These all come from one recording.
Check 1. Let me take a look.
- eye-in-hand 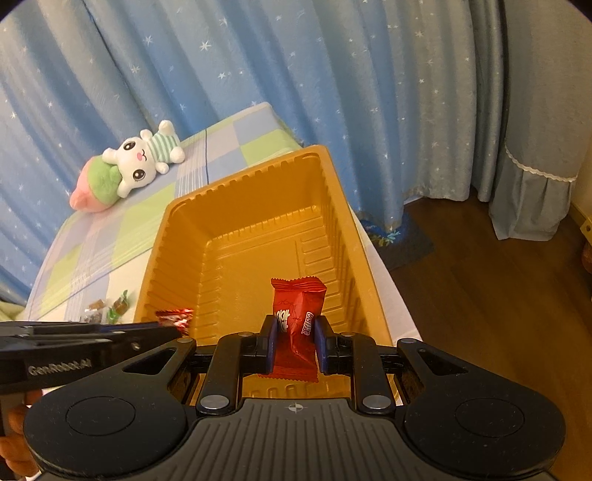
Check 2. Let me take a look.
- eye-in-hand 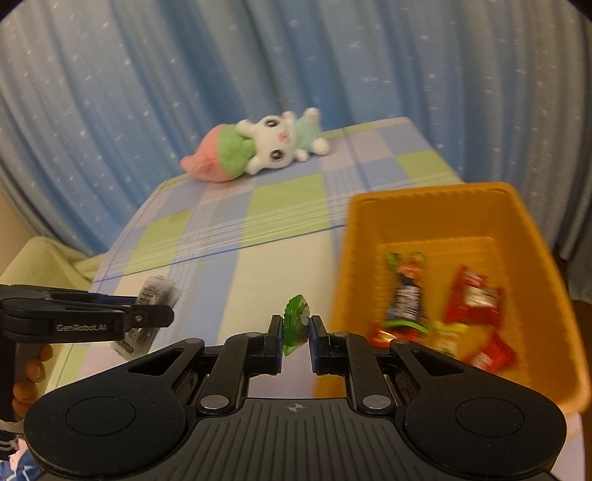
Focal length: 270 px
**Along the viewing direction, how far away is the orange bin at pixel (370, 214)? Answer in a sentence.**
The depth of the orange bin at pixel (370, 214) is 0.332 m.

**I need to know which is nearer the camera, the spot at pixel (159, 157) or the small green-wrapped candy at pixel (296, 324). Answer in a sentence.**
Between the small green-wrapped candy at pixel (296, 324) and the spot at pixel (159, 157), the nearer to the camera turns out to be the small green-wrapped candy at pixel (296, 324).

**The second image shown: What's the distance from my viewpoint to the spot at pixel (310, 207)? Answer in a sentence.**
The photo places the spot at pixel (310, 207) at a depth of 0.455 m.

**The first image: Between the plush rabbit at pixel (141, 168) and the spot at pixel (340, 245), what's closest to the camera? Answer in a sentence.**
Of the plush rabbit at pixel (141, 168) and the spot at pixel (340, 245), the camera is closer to the spot at pixel (340, 245).

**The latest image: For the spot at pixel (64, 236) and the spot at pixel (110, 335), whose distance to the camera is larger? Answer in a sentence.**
Of the spot at pixel (64, 236) and the spot at pixel (110, 335), the one with the larger depth is the spot at pixel (64, 236).

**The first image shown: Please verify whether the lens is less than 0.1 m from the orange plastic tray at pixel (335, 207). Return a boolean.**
false

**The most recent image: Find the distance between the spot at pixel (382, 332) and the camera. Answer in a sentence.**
By my estimate, the spot at pixel (382, 332) is 0.240 m from the camera.

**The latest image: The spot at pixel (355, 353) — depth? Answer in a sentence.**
The range from the camera to the spot at pixel (355, 353) is 0.081 m.

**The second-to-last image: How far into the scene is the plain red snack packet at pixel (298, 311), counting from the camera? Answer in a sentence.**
The z-distance from the camera to the plain red snack packet at pixel (298, 311) is 0.139 m.

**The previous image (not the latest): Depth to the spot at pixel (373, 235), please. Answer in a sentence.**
Along the camera's viewing axis, the spot at pixel (373, 235) is 1.206 m out.

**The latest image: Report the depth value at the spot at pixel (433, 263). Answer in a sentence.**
By my estimate, the spot at pixel (433, 263) is 0.301 m from the camera.

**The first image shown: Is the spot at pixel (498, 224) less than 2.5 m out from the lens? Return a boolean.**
true

